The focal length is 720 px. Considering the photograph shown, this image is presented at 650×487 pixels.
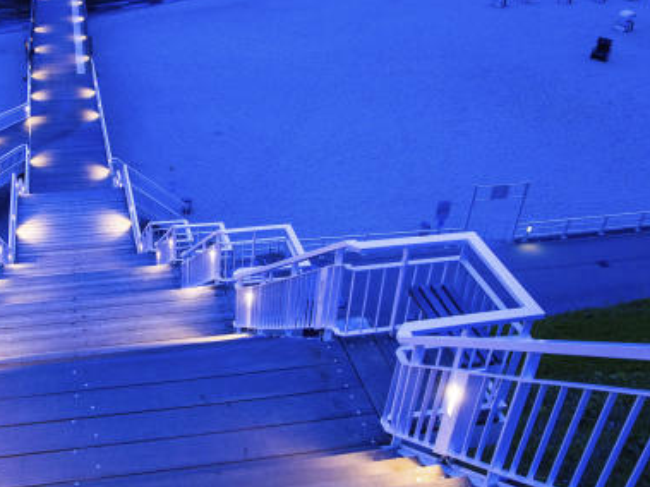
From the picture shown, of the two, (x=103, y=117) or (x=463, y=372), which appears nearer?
(x=463, y=372)

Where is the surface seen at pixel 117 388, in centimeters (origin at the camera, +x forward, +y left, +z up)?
(611, 186, -129)

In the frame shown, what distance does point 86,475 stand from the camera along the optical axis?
505 centimetres

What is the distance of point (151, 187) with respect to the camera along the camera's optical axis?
19147mm

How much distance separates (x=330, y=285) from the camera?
6853mm

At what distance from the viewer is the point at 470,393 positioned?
483cm

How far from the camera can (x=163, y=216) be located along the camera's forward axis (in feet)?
59.1

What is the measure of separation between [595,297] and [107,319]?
10850 millimetres

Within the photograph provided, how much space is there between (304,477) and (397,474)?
64 centimetres

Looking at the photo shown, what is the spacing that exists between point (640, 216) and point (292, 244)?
498 inches

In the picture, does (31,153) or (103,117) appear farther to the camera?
(103,117)

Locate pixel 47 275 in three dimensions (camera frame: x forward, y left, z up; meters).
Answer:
(10.63, 4.36, -0.49)

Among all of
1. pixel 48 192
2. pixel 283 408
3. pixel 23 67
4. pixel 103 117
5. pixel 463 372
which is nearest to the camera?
pixel 463 372

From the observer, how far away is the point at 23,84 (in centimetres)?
2645

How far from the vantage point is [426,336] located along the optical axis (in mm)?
4720

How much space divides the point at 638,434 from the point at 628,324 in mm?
4103

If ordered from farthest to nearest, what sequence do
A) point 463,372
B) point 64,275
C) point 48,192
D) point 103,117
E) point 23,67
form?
point 23,67 > point 103,117 > point 48,192 > point 64,275 > point 463,372

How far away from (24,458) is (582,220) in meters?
15.0

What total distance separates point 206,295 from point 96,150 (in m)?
11.2

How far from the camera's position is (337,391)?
626 cm

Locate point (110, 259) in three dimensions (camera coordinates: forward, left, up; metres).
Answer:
(12.14, 3.80, -0.28)

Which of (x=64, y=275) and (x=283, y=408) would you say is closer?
(x=283, y=408)

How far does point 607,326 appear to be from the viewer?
1254 cm
